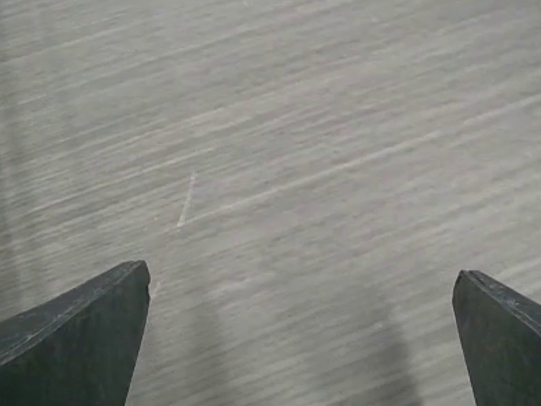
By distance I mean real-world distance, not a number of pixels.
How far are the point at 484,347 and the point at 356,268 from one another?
9.5cm

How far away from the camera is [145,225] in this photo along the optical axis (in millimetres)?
233

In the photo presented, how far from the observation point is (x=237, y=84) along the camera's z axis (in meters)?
0.269

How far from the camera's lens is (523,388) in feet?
0.322

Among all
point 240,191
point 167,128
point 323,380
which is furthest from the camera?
point 167,128

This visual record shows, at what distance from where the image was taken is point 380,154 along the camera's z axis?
0.242 meters

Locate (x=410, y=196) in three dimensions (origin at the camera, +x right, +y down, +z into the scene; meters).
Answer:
(0.061, -0.003, 0.229)

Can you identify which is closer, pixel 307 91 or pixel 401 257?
pixel 401 257

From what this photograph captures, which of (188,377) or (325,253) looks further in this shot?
(325,253)

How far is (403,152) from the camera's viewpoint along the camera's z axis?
0.789ft

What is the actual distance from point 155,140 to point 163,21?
0.262 ft

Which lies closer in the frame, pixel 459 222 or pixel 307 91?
pixel 459 222

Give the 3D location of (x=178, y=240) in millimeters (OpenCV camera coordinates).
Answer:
(-38, 16, 228)

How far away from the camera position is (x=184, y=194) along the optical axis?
0.240 meters

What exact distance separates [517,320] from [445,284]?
0.353 ft

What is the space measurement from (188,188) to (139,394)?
0.291ft

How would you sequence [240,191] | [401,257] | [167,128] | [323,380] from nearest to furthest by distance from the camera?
[323,380] → [401,257] → [240,191] → [167,128]

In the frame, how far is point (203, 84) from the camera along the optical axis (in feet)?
0.891

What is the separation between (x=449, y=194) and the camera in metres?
0.228

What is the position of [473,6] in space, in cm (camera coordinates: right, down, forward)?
(11.0, -10.6, 28.6)

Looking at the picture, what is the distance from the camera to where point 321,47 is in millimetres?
277

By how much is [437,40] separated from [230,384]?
19.8 cm

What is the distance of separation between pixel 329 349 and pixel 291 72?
0.460ft
